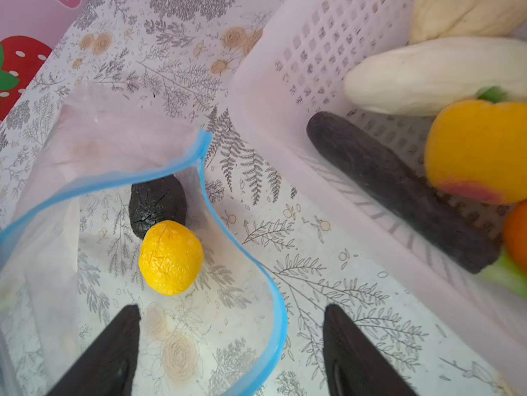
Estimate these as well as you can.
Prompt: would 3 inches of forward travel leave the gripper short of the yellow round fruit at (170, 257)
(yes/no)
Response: Yes.

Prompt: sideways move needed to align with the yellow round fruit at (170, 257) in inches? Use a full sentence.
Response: In the left-right direction, the yellow round fruit at (170, 257) is displaced from the claw by 1.8 inches left.

